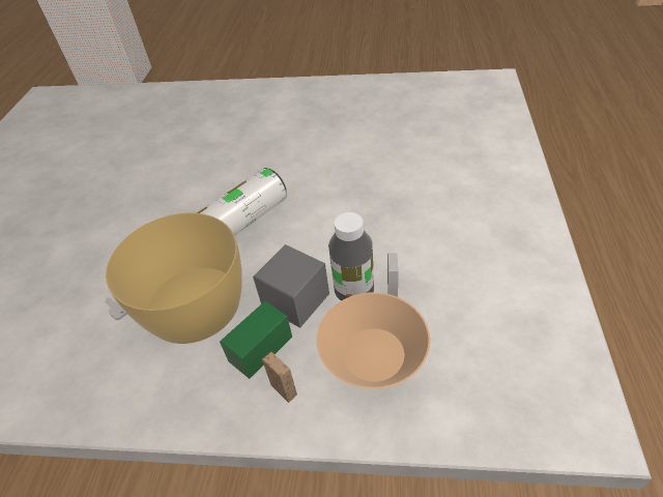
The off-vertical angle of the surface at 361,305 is 35°.
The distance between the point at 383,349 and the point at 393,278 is 7.8 cm.
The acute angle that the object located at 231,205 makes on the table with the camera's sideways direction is 47°.
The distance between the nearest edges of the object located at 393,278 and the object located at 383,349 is 1.7 cm.
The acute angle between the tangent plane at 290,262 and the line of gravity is 90°.
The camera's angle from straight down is 44°.
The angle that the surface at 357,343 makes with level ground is 0°.
